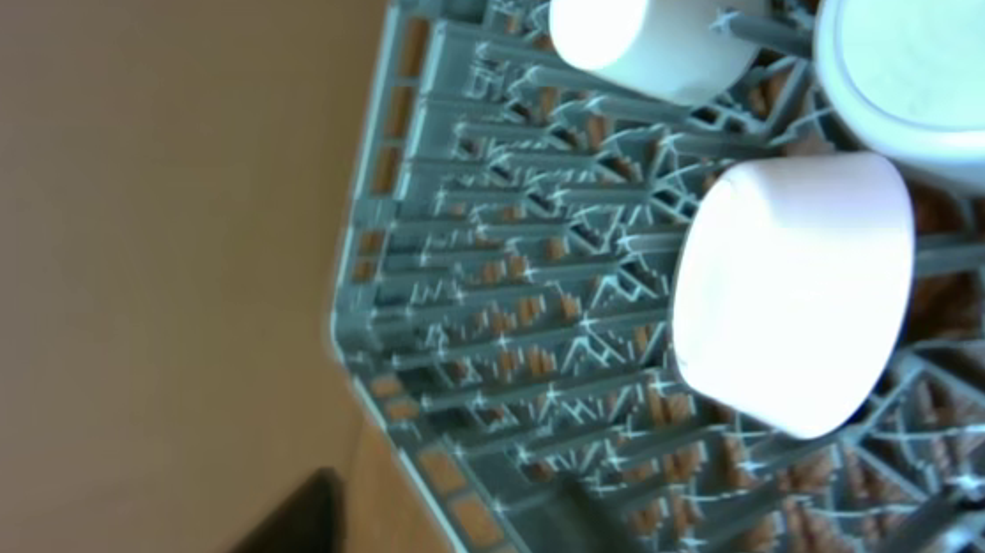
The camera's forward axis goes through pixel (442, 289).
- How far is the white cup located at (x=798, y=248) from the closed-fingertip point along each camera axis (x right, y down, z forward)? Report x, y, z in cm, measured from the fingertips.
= [13.4, -5.0, 11.9]
